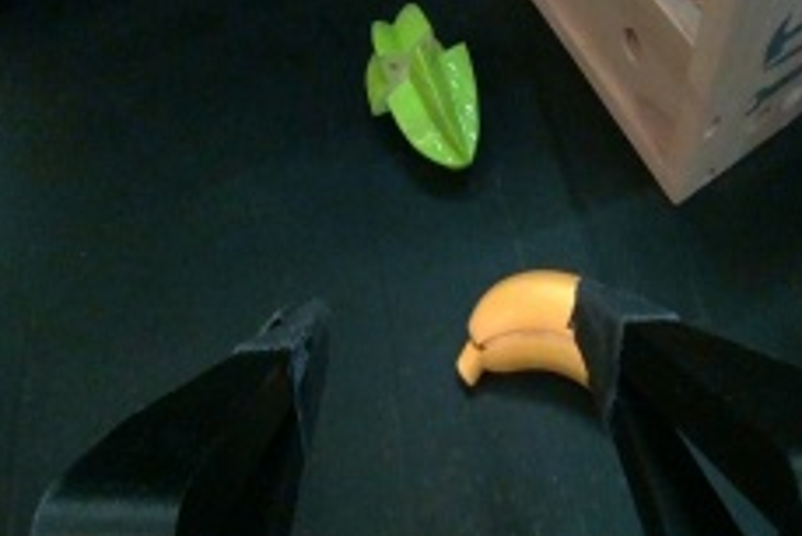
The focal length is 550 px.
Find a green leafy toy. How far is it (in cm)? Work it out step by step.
Location: (429, 89)
Edge pixels: (369, 85), (474, 85)
Span in pixels = 474 − 369 = 105 px
Actual span ≈ 6.2 cm
Distance = focal length × actual span ÷ span in pixels = 550 × 6.2 ÷ 105 = 32.5 cm
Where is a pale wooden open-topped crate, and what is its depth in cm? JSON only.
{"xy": [695, 82], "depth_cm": 23.7}
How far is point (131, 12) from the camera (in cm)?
44.7
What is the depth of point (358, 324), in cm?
30.1
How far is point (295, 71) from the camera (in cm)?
38.5
